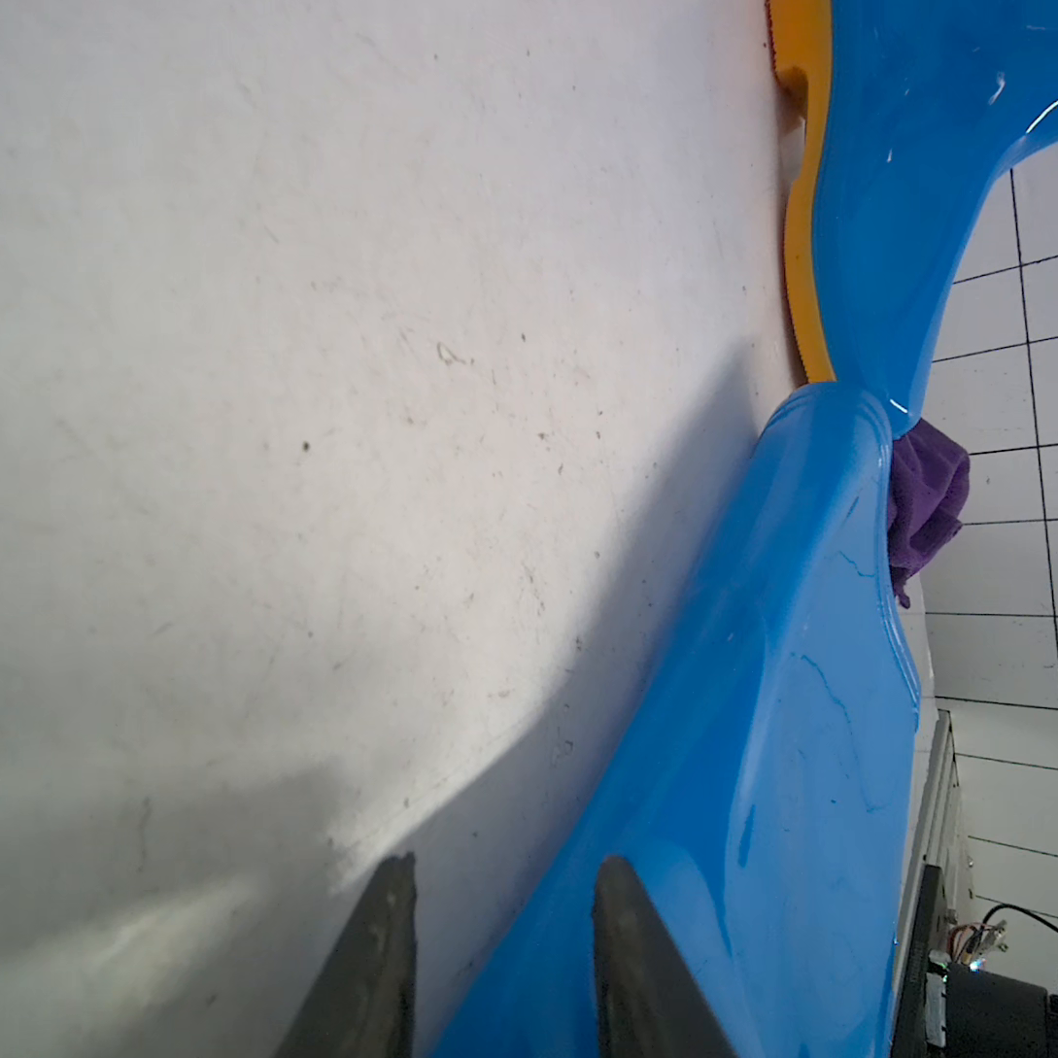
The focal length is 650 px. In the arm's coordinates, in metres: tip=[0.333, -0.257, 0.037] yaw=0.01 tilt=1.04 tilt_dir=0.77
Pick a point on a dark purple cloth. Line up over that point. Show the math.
Dark purple cloth: pixel (931, 478)
Where the gripper would land: (393, 857)
Error right in the picture ≈ 0.373 m
Error up in the picture ≈ 0.113 m
Picture right, in the arm's axes = (cos(yaw), sin(yaw)) = (cos(0.01), sin(0.01)) = (1.000, 0.010)
Picture up, in the arm's axes = (-sin(yaw), cos(yaw)) = (-0.010, 1.000)
Move = error right * picture right + error up * picture up = 0.373 * (1.000, 0.010) + 0.113 * (-0.010, 1.000) = (0.372, 0.117) m
Goal = tip + move = (0.333, -0.257) + (0.372, 0.117) = (0.705, -0.140) m
Distance to move = sqrt(0.372^2 + 0.117^2) = 0.390 m
Lined up before the move (within 0.02 m)? 0.390 >= 0.02, so no
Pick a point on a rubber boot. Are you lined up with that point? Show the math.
Rubber boot: pixel (970, 45)
Where the gripper would land: (393, 857)
Error right in the picture ≈ 0.241 m
Error up in the picture ≈ 0.262 m
Picture right, in the arm's axes = (cos(yaw), sin(yaw)) = (cos(0.01), sin(0.01)) = (1.000, 0.010)
Picture up, in the arm's axes = (-sin(yaw), cos(yaw)) = (-0.010, 1.000)
Move = error right * picture right + error up * picture up = 0.241 * (1.000, 0.010) + 0.262 * (-0.010, 1.000) = (0.238, 0.264) m
Goal = tip + move = (0.333, -0.257) + (0.238, 0.264) = (0.571, 0.007) m
Distance to move = sqrt(0.238^2 + 0.264^2) = 0.355 m
Lined up (within 0.02 m)? 0.355 >= 0.02, so no
